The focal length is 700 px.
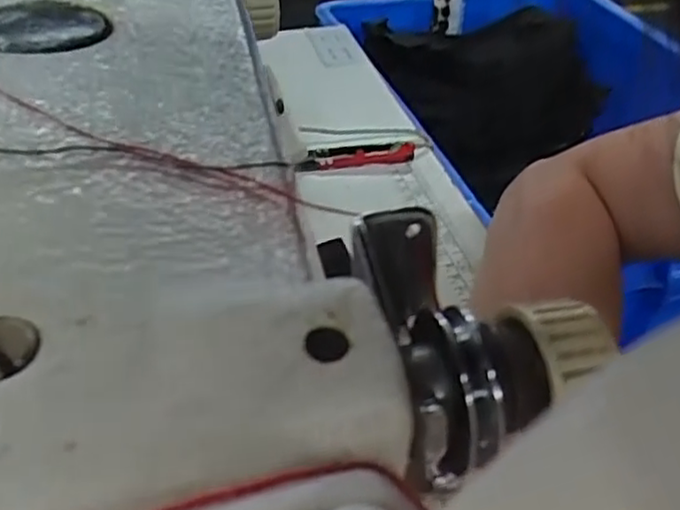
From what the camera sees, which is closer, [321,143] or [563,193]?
[563,193]

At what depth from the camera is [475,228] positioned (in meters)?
0.44

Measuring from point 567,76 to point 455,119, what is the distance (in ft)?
0.56

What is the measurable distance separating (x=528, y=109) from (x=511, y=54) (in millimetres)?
69

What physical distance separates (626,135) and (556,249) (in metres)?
0.07

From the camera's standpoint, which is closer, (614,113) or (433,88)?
(433,88)

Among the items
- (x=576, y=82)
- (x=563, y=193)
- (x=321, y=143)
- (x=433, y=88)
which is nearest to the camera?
(x=563, y=193)

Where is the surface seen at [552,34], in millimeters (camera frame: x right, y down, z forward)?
(262, -272, 866)

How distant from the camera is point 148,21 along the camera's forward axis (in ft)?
0.77

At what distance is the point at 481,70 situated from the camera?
0.82 meters

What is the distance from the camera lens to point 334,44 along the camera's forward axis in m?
0.64

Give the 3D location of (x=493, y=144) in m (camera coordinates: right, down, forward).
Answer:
(0.187, -0.134, 0.854)

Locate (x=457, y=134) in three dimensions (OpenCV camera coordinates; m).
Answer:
(0.138, -0.143, 0.827)

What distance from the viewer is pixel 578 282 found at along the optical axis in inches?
13.21

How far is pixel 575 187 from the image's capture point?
1.158ft

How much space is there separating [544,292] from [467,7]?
71.4 centimetres

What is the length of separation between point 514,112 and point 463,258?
491mm

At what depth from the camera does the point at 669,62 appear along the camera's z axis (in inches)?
35.04

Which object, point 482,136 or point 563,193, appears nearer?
point 563,193

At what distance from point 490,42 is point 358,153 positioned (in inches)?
17.27

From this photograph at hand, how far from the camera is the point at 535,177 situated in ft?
1.25

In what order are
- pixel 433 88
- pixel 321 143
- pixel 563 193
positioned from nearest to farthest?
1. pixel 563 193
2. pixel 321 143
3. pixel 433 88

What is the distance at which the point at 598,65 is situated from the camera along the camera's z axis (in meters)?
0.89
